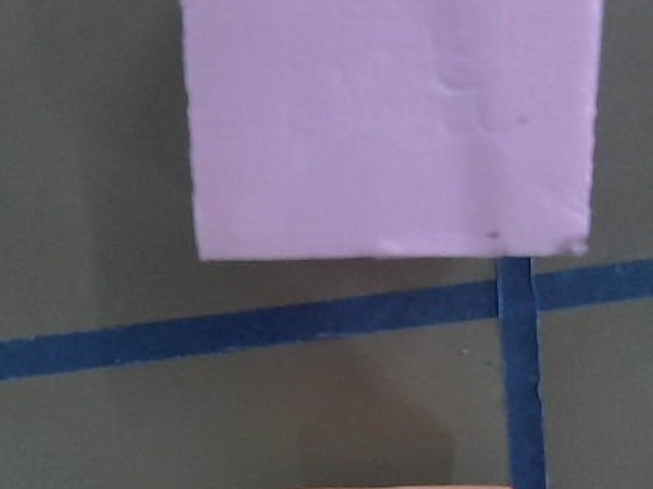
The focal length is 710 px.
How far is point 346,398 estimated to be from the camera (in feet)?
0.582

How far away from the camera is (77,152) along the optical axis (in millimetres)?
165

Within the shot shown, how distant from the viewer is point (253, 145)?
10.8 centimetres

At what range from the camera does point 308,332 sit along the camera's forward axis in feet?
0.571

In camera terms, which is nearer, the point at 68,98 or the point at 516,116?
the point at 516,116

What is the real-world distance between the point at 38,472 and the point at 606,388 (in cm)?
14.6

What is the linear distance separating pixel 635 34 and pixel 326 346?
10.4cm

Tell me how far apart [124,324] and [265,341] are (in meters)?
0.034

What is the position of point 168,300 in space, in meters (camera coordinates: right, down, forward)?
(-0.038, 0.014, 0.171)

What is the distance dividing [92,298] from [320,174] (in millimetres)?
86

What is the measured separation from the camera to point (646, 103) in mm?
170

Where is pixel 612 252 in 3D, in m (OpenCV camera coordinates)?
(0.071, 0.002, 0.175)

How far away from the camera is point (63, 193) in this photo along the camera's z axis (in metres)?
0.167

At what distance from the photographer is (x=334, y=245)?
0.110 meters

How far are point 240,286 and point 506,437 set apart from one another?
0.260 feet

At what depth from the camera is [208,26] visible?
0.105m

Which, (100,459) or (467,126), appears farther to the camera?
(100,459)

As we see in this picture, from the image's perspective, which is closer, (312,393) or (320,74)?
(320,74)

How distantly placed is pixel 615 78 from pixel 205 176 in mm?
109

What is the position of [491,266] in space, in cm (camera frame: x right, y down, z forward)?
(4.1, 0.5, 17.4)

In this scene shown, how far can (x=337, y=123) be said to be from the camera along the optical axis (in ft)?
0.354
